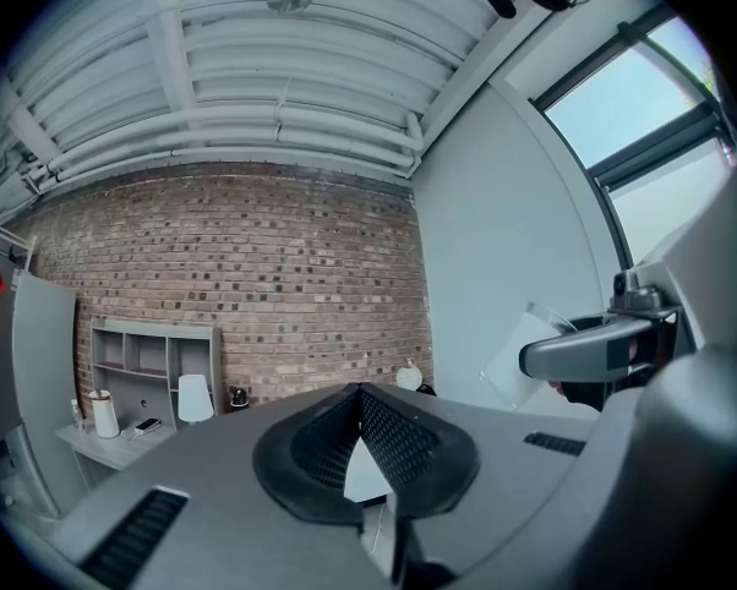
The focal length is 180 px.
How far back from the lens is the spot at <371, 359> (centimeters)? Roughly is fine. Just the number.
112

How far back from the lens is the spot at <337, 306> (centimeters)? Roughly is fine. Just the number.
110

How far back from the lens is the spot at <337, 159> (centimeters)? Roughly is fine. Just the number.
116

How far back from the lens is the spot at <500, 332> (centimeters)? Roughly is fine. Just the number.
89

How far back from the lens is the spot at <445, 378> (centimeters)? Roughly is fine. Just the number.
119

